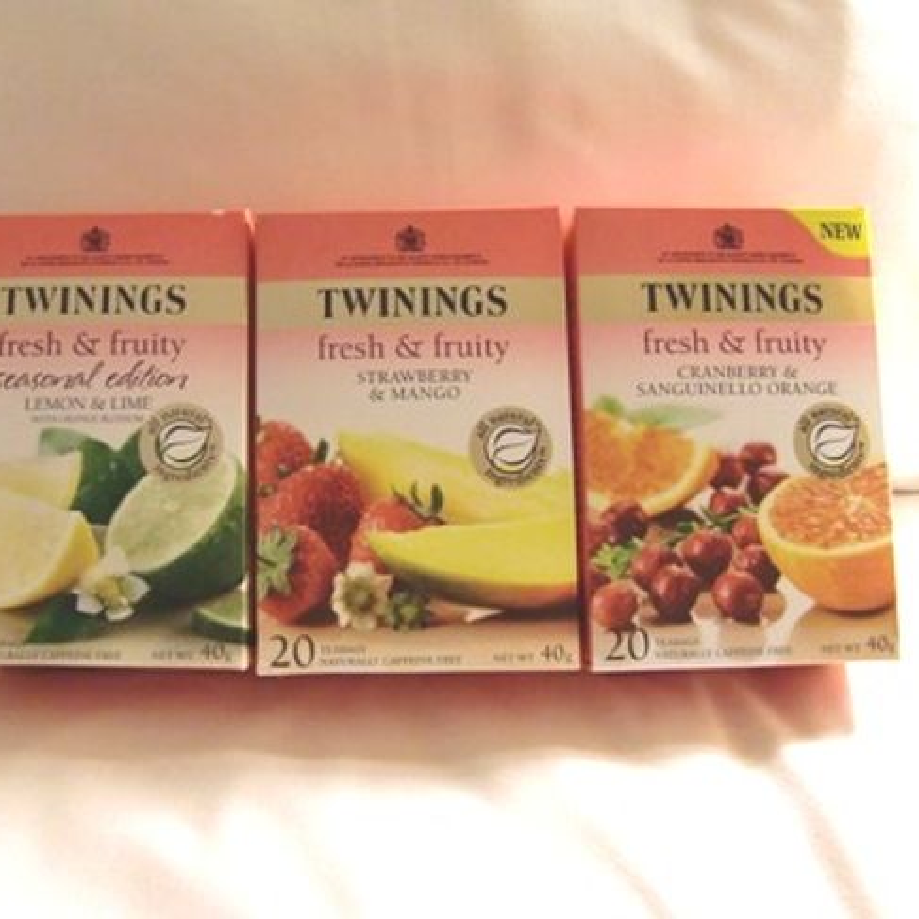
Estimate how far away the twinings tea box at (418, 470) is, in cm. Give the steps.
Opposite edges: (418, 210), (418, 672)
True size ~ 14.4 cm
Apparent size = 672 - 210 = 462 px
Focal length ~ 990 px
Depth = focal length * true size / apparent size = 990 * 14.4 / 462 = 30.9 cm
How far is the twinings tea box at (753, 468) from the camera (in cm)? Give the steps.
Opposite edges: (733, 209), (733, 666)
True size ~ 14.4 cm
Apparent size = 666 - 209 = 457 px
Depth = focal length * true size / apparent size = 990 * 14.4 / 457 = 31.2 cm
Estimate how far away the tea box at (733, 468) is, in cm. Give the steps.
Opposite edges: (733, 209), (733, 666)
True size ~ 14.4 cm
Apparent size = 666 - 209 = 457 px
Depth = focal length * true size / apparent size = 990 * 14.4 / 457 = 31.2 cm
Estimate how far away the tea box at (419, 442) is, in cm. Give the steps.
Opposite edges: (416, 211), (416, 671)
True size ~ 14.4 cm
Apparent size = 671 - 211 = 460 px
Depth = focal length * true size / apparent size = 990 * 14.4 / 460 = 31.0 cm
